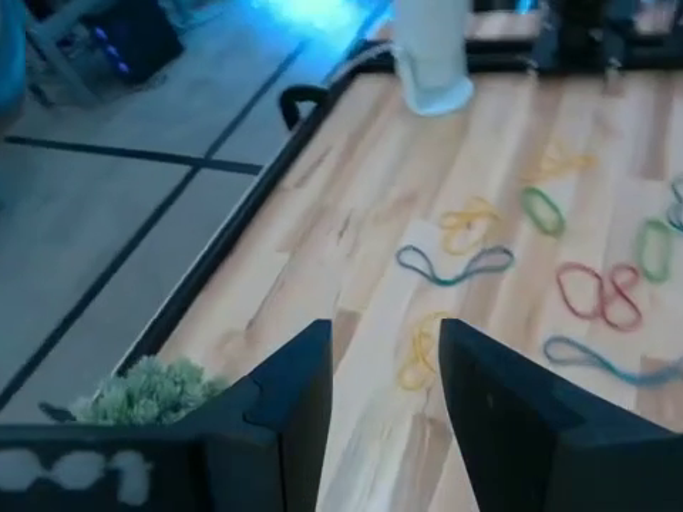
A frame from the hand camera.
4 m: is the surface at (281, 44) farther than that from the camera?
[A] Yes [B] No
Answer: [B]
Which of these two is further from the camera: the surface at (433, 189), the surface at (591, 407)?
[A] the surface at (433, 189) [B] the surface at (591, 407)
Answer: [A]
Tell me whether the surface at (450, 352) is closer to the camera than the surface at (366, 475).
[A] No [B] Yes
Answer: [B]
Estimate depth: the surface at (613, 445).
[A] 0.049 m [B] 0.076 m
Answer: [A]
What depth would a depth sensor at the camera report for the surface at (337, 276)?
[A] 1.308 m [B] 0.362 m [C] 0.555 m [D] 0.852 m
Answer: [C]
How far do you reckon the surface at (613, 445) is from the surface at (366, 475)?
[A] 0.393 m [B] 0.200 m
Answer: [A]
